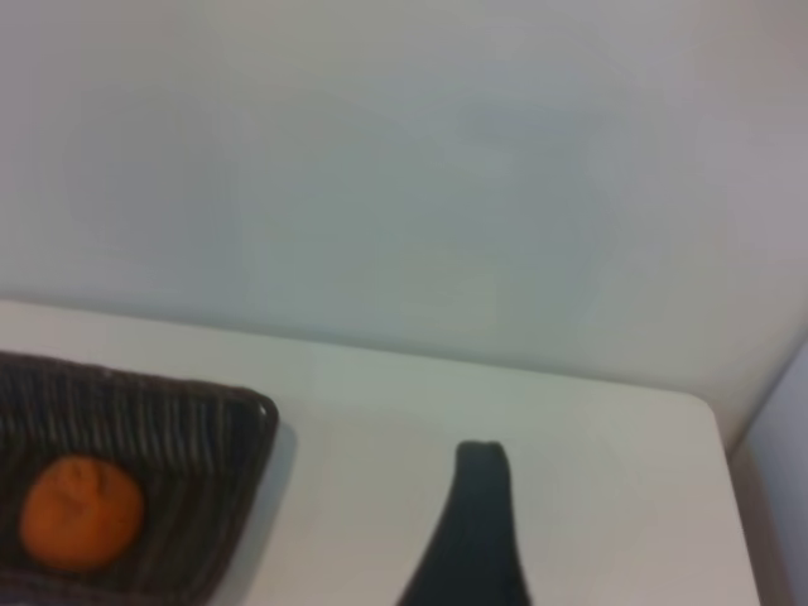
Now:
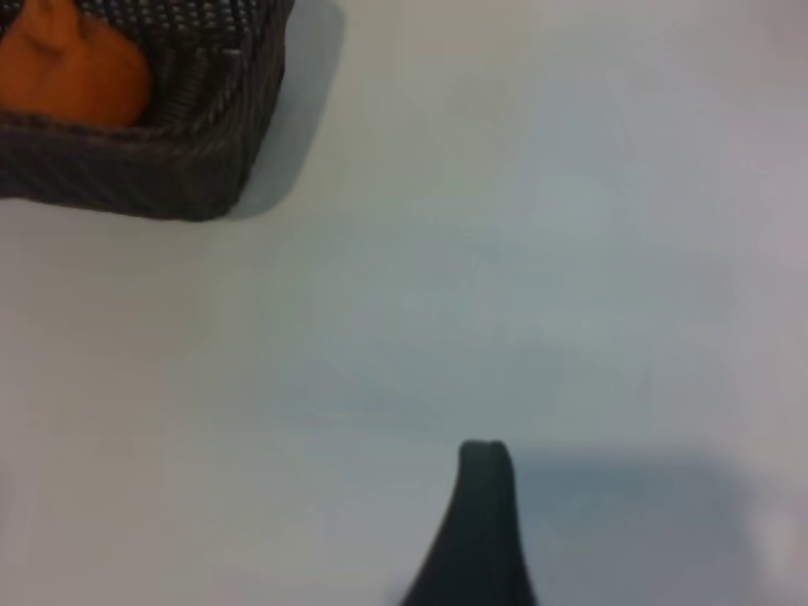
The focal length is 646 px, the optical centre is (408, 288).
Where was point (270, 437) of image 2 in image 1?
out of view
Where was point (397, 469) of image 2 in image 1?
out of view
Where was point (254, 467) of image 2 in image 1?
out of view
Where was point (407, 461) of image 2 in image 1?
out of view
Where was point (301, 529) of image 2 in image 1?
out of view
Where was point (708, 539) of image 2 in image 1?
out of view
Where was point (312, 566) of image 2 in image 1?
out of view
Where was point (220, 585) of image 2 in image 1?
out of view
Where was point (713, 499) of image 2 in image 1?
out of view
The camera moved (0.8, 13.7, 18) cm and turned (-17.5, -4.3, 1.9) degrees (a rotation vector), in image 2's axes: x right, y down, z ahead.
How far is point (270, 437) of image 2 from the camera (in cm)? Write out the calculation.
In image 1: out of view, so can't triangulate
Estimated depth ~ 36.1 cm
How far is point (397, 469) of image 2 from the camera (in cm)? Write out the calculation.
In image 1: out of view, so can't triangulate
Estimated depth ~ 34.8 cm
